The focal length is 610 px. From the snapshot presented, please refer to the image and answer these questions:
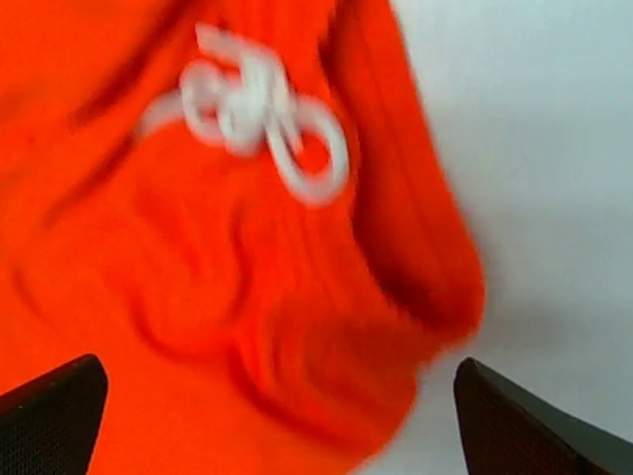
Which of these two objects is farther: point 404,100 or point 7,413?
point 404,100

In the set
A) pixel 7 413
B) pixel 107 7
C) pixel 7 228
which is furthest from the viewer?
pixel 7 228

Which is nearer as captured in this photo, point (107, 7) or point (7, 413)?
point (7, 413)

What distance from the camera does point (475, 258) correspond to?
0.261 metres

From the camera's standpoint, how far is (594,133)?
24.8cm

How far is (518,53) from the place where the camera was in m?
0.248

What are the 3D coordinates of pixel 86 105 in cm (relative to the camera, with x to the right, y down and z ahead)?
(-10.7, -6.1, 28.9)

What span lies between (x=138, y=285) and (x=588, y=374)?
21.7cm

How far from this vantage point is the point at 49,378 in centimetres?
12.3

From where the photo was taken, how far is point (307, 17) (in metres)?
0.255

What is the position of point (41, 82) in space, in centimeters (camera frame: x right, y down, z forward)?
(-12.9, -7.3, 29.2)

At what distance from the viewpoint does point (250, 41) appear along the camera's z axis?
26.5 centimetres

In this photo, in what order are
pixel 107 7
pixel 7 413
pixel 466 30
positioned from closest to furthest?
pixel 7 413 < pixel 466 30 < pixel 107 7

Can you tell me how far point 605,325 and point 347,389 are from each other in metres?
0.116

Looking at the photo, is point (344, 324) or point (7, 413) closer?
point (7, 413)

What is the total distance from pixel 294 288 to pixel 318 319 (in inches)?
0.69

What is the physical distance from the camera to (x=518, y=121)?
0.832 feet

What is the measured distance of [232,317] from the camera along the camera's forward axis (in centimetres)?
28.9

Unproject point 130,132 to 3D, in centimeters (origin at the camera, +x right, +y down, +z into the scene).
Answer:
(-8.7, -4.9, 28.9)

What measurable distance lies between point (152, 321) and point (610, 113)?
0.739 ft

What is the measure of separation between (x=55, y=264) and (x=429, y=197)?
0.192m

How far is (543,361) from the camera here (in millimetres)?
274

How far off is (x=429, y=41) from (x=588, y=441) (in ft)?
0.644
